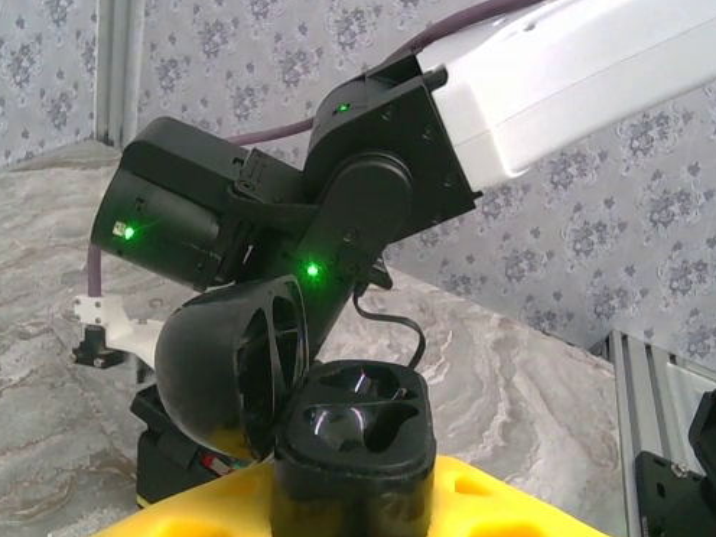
How far into the scene is the surface at (686, 479), counting from the camera? Answer in a sentence.
Answer: The estimated depth of the surface at (686, 479) from the camera is 19.5 inches.
I need the actual distance from the surface at (686, 479) to the surface at (689, 352), not the on-screen one. Answer in a sentence.
Answer: The 3D distance between the surface at (686, 479) and the surface at (689, 352) comes to 9.4 inches.
Which is nearer to the camera, would you say: the surface at (689, 352) or the surface at (137, 274)? Answer in a sentence.
Answer: Depth-wise, of the surface at (689, 352) and the surface at (137, 274), the nearer is the surface at (137, 274).
Which one is closer to the lens, the surface at (311, 97) or the surface at (465, 368), in this image? Answer in a sentence.
Answer: For the surface at (311, 97) versus the surface at (465, 368), closer to the camera is the surface at (465, 368).
How far are the surface at (609, 208) and the surface at (602, 57) from each other? Answer in a sentence.
Answer: From the surface at (609, 208) to the surface at (602, 57) it is 18.6 inches.
How much distance separates the camera from the surface at (609, 208)? Answer in a sentence.
Answer: The photo places the surface at (609, 208) at a depth of 25.6 inches.
how far away is the surface at (602, 57) from the camera in this shot
Answer in a sentence.
Answer: In this image, the depth of the surface at (602, 57) is roughly 8.7 inches.
In three-dimensional space, how far apart are the surface at (311, 97) and the surface at (465, 368)? Answer in a sentence.
Answer: Measured point to point, the surface at (311, 97) and the surface at (465, 368) are 15.2 inches apart.
